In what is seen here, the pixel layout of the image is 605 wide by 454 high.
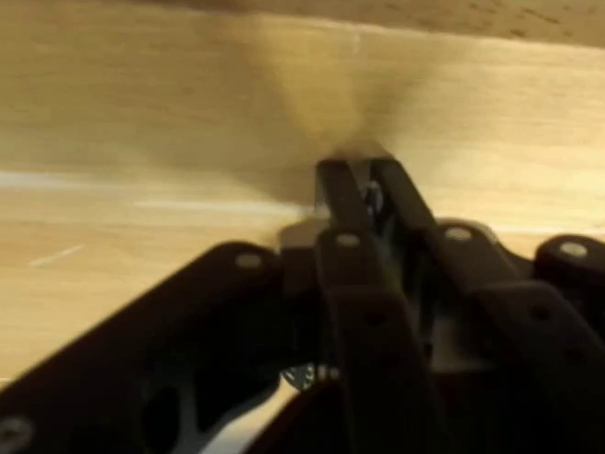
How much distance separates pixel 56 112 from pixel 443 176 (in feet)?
0.305

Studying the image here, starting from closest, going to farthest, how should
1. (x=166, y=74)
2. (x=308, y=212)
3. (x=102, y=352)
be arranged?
(x=102, y=352), (x=166, y=74), (x=308, y=212)

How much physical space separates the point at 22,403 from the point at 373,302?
0.048m

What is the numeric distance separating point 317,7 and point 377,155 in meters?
0.045

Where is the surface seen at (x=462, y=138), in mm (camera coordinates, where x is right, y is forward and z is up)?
(37, 157, 21)

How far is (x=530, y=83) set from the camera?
0.144m

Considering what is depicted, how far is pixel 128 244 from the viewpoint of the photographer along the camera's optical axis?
0.589 ft

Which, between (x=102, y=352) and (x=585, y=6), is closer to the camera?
(x=102, y=352)

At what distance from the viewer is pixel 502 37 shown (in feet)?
0.434

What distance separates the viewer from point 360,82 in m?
0.137

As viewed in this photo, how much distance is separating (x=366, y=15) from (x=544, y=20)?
39 mm

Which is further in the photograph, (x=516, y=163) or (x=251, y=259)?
(x=516, y=163)

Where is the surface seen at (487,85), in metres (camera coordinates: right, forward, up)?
(0.039, 0.143, 0.030)

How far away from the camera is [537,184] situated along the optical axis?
178 millimetres

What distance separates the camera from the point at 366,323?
0.304 feet

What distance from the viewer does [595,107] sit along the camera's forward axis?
0.153m

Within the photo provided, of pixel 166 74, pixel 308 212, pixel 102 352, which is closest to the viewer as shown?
pixel 102 352

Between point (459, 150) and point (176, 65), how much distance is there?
0.234 feet

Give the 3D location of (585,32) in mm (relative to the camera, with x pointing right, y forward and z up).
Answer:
(57, 139, 40)

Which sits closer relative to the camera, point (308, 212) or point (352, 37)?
point (352, 37)

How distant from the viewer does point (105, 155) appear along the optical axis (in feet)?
0.481

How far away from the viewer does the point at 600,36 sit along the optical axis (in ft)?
0.457

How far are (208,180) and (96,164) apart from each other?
0.026m
